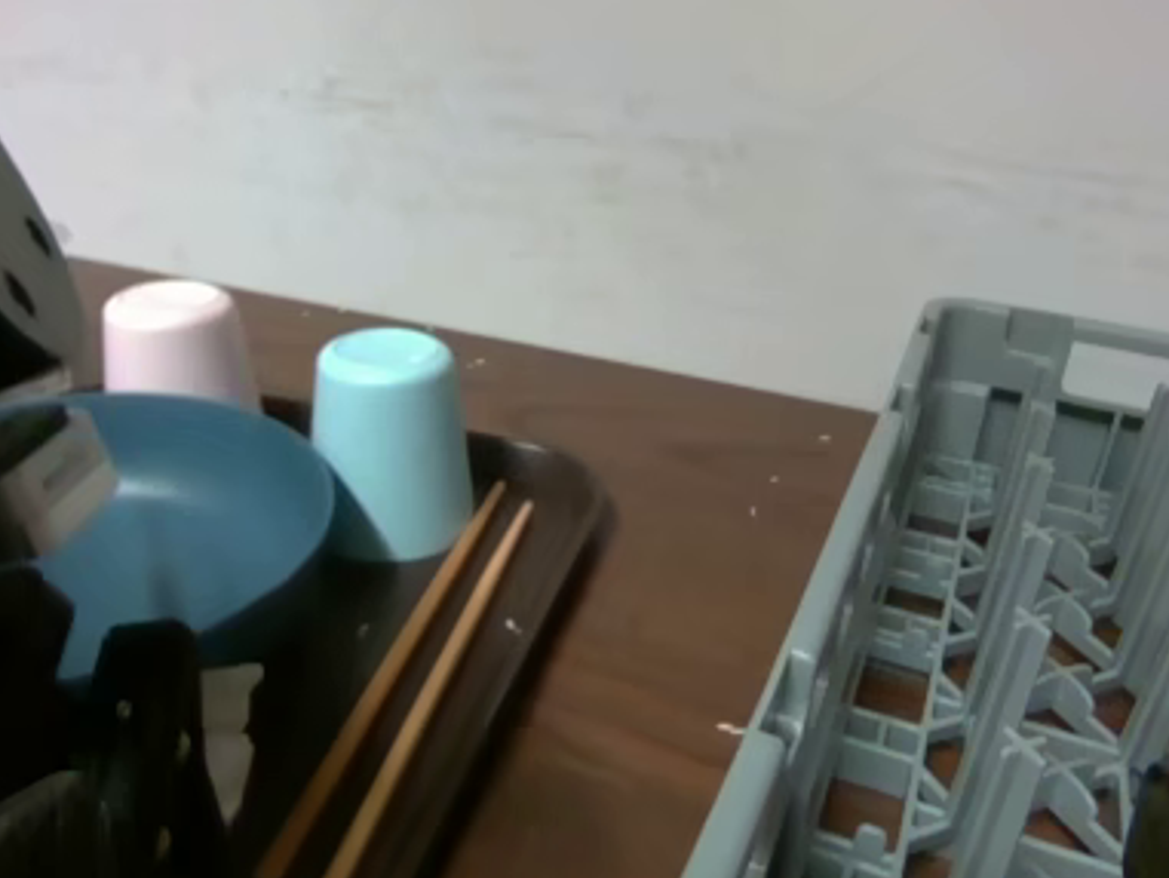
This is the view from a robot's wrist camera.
(1) With the white cup seen at 173,323 as the goal, is the required motion of the light blue cup seen at 391,434 to the left or to the right in the image?
Solution: left
(2) Is the light blue cup seen at 391,434 over 100 millimeters wide? Answer yes or no.
Solution: no
